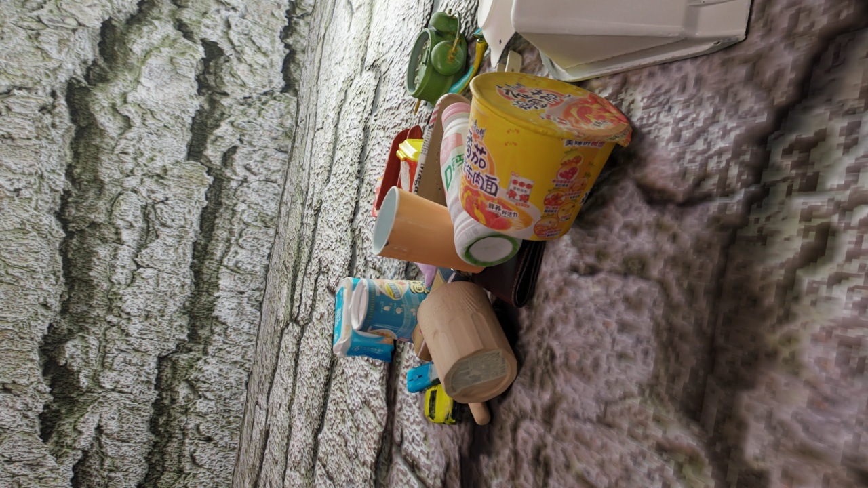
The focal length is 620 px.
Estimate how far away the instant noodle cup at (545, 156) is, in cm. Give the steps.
Edges: (466, 140), (630, 140)
True span across the line of sight ≈ 14.5 cm
Span in pixels = 630 - 466 = 164 px
Distance = focal length × true span / span in pixels = 620 × 14.5 / 164 = 54.8 cm
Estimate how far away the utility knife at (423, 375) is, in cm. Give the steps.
Edges: (406, 386), (437, 373)
True span across the line of sight ≈ 4.2 cm
Span in pixels = √((437 - 406)² + (386 - 373)²) = 34 px
Distance = focal length × true span / span in pixels = 620 × 4.2 / 34 = 76.6 cm
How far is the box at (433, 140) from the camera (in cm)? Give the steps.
Edges: (452, 93), (427, 199)
True span across the line of sight ≈ 13.8 cm
Span in pixels = √((452 - 427)² + (199 - 93)²) = 109 px
Distance = focal length × true span / span in pixels = 620 × 13.8 / 109 = 78.5 cm
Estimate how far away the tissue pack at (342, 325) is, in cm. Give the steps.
Edges: (358, 278), (358, 355)
True span across the line of sight ≈ 12.6 cm
Span in pixels = 355 - 278 = 77 px
Distance = focal length × true span / span in pixels = 620 × 12.6 / 77 = 101.5 cm
